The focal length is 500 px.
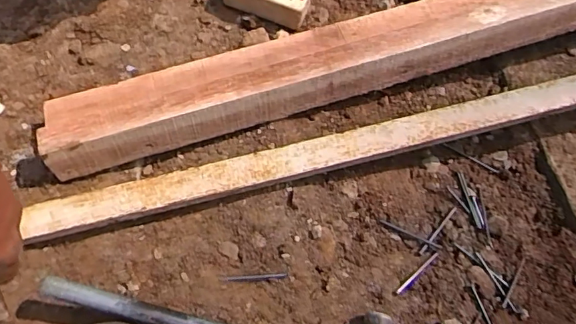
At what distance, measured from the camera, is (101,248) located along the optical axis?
0.532 m

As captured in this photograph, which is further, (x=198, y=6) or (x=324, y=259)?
(x=198, y=6)

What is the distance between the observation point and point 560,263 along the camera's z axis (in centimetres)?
58.7

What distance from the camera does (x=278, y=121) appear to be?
1.994ft

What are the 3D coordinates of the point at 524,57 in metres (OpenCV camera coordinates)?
(0.332, -0.147, 0.704)

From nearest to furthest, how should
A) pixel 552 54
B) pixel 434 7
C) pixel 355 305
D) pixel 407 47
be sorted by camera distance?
pixel 355 305 → pixel 407 47 → pixel 434 7 → pixel 552 54

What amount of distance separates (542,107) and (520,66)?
0.449 ft

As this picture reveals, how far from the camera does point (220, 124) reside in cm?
57.5

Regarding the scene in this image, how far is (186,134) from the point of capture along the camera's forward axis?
569mm

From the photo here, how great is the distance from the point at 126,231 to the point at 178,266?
2.79 inches

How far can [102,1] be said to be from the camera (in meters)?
0.680

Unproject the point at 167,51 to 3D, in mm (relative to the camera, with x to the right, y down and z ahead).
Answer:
(-158, -144, 656)

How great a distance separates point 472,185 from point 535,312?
158 millimetres

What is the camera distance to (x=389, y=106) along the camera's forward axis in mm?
642

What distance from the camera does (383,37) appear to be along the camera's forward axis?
1.938 feet

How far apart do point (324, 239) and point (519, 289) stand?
0.224m

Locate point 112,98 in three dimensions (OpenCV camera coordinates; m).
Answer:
(-0.202, -0.073, 0.578)

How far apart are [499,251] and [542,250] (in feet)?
0.202

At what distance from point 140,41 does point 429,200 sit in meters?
0.420

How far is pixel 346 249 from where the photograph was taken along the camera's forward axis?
0.559 m

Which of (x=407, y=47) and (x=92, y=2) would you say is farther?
(x=92, y=2)

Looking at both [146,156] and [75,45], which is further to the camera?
[75,45]

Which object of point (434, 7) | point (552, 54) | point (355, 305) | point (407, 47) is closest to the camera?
point (355, 305)
